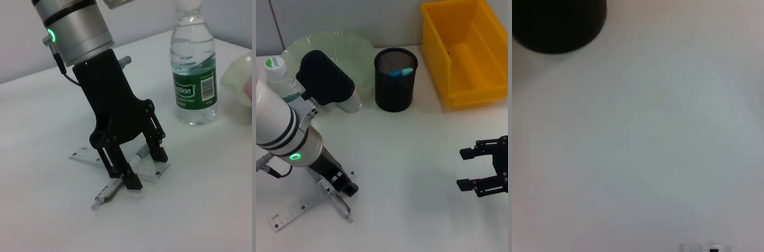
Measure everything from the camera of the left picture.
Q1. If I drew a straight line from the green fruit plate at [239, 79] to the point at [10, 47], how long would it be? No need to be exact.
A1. 56 cm.

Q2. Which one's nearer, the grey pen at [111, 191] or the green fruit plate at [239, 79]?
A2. The grey pen.

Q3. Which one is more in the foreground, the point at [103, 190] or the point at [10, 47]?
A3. The point at [103, 190].

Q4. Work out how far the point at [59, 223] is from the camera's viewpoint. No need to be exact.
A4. 35 cm.

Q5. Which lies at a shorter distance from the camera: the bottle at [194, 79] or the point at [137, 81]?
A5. The bottle at [194, 79].

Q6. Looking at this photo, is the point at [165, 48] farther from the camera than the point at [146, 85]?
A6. Yes.

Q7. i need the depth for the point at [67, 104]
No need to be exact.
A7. 62 cm.

